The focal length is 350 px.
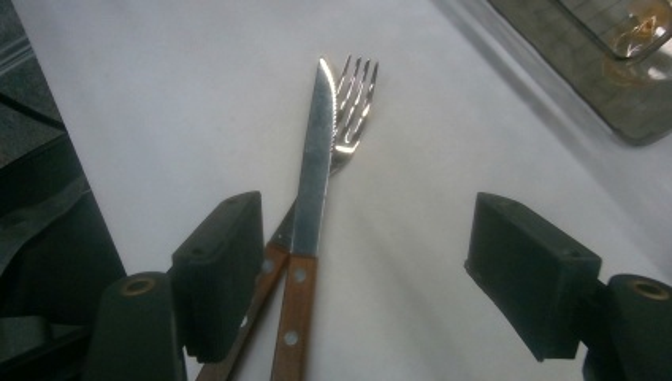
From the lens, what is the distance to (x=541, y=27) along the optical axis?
0.176 m

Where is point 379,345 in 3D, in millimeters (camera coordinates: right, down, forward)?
(20, 72, 159)

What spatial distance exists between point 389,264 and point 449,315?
36 mm

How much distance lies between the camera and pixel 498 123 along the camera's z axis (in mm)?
181

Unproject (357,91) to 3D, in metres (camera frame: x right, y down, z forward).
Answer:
(0.012, -0.056, 0.193)

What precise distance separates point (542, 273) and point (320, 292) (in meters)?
0.113

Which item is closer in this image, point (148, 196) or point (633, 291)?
point (633, 291)

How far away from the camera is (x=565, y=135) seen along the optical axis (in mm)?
177

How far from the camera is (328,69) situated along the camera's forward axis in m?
0.198

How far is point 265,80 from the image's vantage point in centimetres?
20.0

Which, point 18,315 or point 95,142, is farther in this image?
point 18,315

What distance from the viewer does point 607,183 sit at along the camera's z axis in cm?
16.8

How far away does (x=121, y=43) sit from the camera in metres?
0.217

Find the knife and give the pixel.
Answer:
(308, 215)

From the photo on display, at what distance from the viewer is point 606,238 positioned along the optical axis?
0.162m

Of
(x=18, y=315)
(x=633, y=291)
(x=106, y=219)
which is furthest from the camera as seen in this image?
(x=18, y=315)

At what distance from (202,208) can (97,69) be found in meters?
0.119
